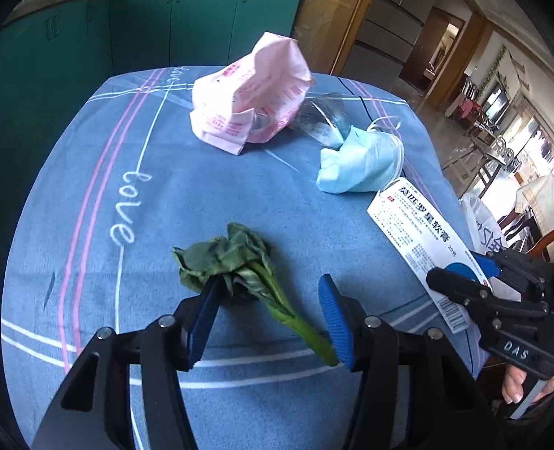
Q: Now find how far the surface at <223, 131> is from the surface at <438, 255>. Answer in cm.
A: ~20 cm
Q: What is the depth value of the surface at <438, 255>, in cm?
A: ~13 cm
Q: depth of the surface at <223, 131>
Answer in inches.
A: ~7 in
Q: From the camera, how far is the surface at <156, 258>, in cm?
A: ~12 cm
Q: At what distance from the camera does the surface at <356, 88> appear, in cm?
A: ~33 cm
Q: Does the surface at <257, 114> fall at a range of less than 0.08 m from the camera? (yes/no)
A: no
